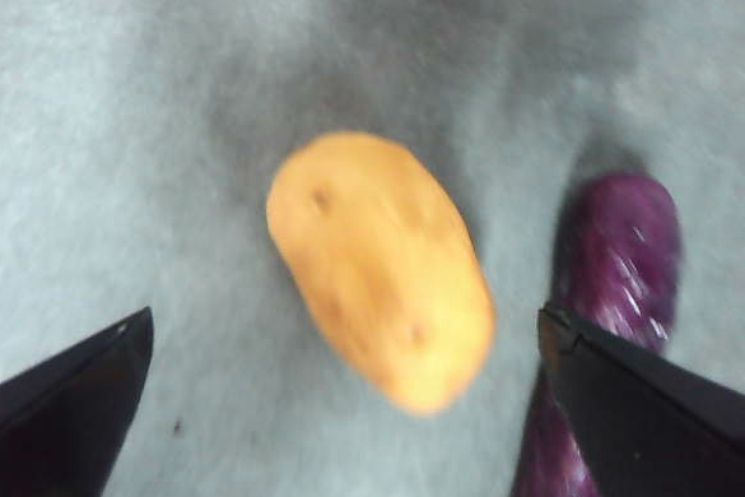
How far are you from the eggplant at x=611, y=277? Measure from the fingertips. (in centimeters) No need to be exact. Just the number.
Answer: 12
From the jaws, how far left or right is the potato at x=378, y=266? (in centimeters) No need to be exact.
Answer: right by 1
